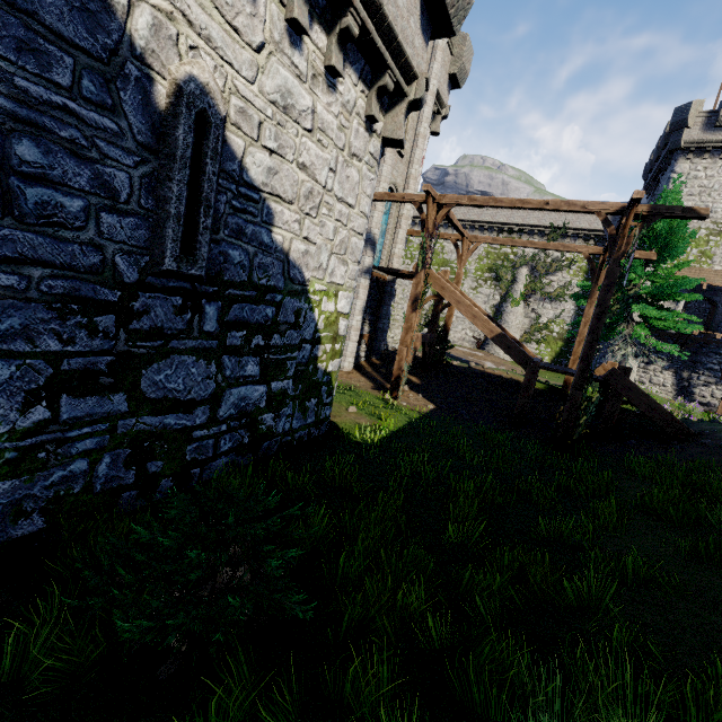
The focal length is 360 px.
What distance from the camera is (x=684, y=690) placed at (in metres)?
3.30

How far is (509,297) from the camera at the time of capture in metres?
37.3

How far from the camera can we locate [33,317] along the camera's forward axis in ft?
11.7

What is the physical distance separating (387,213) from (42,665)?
1845 centimetres

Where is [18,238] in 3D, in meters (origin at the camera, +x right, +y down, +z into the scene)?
(-3.16, -1.13, 3.34)

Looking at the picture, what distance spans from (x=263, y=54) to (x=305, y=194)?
1967 millimetres

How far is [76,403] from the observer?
4.10 m

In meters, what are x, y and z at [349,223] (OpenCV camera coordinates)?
(-0.26, -3.01, 7.92)

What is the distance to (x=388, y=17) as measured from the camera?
6414 mm

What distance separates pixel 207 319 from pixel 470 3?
9043 mm

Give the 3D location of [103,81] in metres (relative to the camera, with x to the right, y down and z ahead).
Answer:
(-2.56, -2.78, 3.59)

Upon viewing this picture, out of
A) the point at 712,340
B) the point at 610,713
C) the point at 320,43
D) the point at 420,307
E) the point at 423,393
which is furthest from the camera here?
the point at 712,340

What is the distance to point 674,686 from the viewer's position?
3.33 meters

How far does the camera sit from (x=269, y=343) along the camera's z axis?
6.64 meters

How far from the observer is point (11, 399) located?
359 centimetres

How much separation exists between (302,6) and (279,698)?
8.24 m

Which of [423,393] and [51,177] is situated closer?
[51,177]

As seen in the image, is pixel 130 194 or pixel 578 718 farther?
pixel 130 194

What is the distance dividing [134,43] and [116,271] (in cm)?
234

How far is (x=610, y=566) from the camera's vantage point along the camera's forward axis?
550 cm

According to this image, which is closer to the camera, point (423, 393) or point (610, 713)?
point (610, 713)

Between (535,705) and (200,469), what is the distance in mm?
5183

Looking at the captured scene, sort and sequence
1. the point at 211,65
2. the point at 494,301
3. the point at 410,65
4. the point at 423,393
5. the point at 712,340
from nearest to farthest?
the point at 211,65 < the point at 410,65 < the point at 423,393 < the point at 712,340 < the point at 494,301
